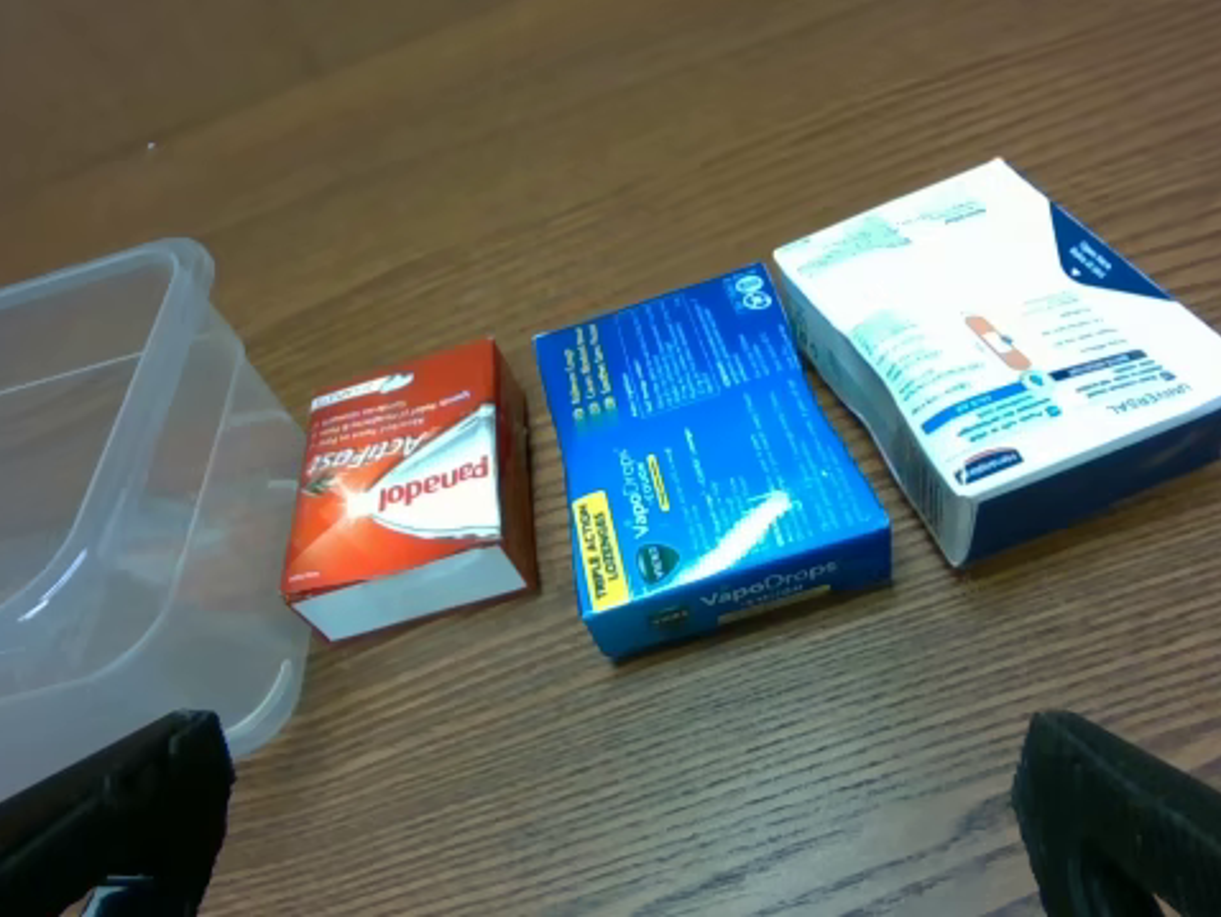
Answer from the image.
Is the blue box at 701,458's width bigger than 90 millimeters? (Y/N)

N

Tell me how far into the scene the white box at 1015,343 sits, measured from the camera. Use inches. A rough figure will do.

8

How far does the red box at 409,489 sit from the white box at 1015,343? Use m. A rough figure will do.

0.18

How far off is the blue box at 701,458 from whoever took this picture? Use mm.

228

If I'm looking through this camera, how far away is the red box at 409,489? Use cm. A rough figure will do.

26

